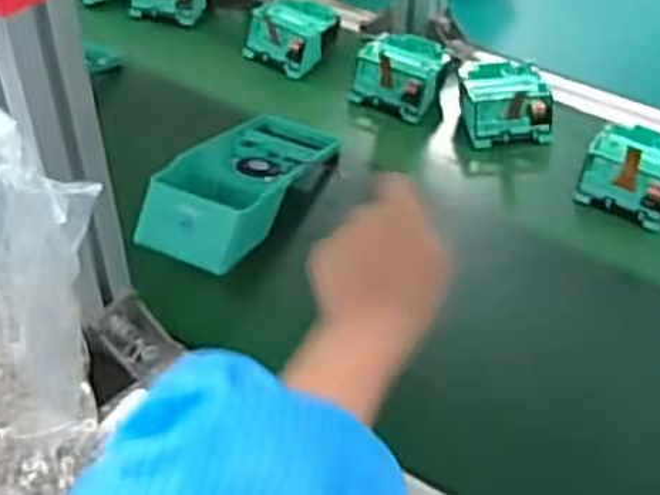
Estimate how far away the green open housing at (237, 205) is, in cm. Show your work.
Opposite edges: (293, 121), (169, 257)
Physical size ≈ 14.4 cm
Size in the image = √((293 − 169)² + (257 − 121)²) = 184 px
Focal length ≈ 830 px
Depth = focal length × physical size ÷ size in the image = 830 × 14.4 ÷ 184 = 65.0 cm
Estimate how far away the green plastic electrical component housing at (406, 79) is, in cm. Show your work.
Opposite edges: (356, 58), (439, 88)
Physical size ≈ 8.3 cm
Size in the image = √((439 − 356)² + (88 − 58)²) = 88 px
Depth = focal length × physical size ÷ size in the image = 830 × 8.3 ÷ 88 = 78.3 cm
